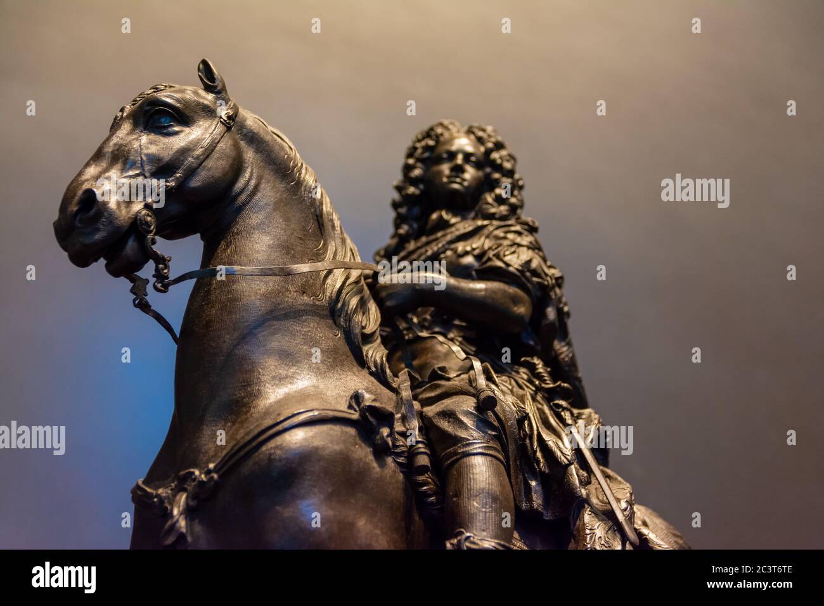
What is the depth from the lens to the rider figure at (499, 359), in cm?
147.7
